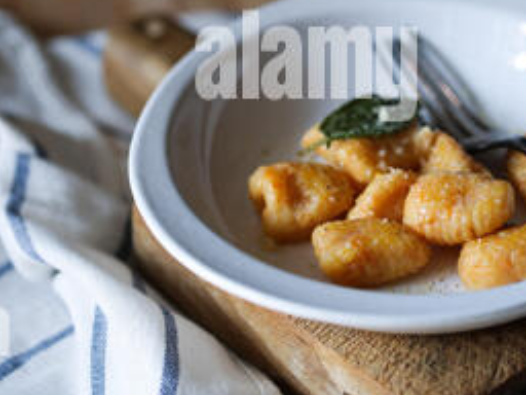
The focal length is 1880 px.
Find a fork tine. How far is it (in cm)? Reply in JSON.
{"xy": [451, 89], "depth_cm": 74.6}
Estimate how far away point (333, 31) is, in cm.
76.9
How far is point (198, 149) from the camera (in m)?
0.717
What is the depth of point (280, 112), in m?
0.757
